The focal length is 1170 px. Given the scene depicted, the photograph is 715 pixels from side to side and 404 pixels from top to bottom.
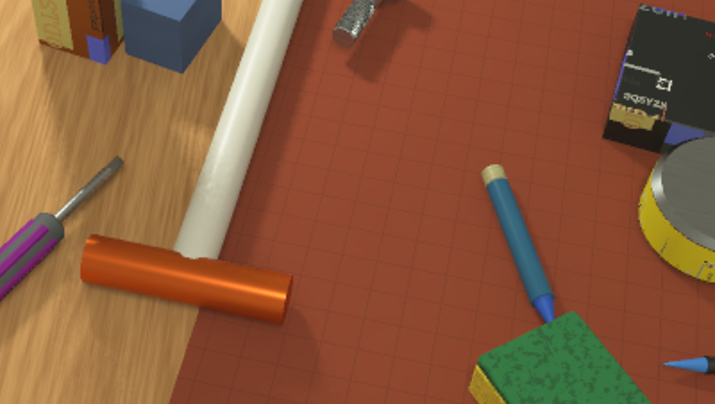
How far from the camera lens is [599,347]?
0.589 meters

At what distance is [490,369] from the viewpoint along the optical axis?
57.5 cm

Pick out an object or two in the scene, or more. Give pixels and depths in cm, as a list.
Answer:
- screwdriver [27,249]: 61.3 cm
- marker [519,242]: 65.1 cm
- block [172,9]: 70.0 cm

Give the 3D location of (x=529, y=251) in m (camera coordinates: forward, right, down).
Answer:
(0.647, 0.094, 0.027)

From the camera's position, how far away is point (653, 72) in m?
0.720

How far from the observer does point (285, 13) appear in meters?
0.735

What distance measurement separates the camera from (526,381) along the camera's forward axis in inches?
22.54

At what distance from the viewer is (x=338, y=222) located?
0.665m

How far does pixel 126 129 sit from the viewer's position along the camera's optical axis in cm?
69.6

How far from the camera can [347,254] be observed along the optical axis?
25.65 inches
